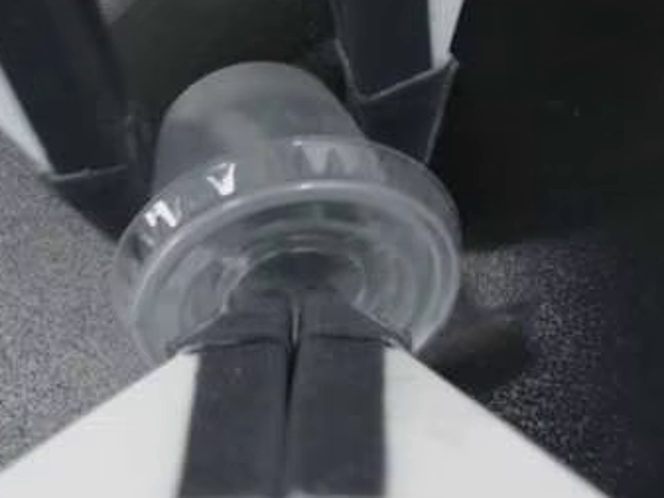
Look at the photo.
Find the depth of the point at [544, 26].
I'd say 19.1 centimeters.
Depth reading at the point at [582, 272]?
17.8 centimeters or so.
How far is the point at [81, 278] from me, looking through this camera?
The camera is 20.5 centimeters from the point at [81, 278].
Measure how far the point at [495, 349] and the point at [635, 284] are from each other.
I'd say 2.1 centimeters.
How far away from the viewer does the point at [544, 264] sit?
Roughly 18.0 centimeters from the viewpoint.
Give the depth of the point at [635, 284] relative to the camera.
I'd estimate 17.5 centimeters.
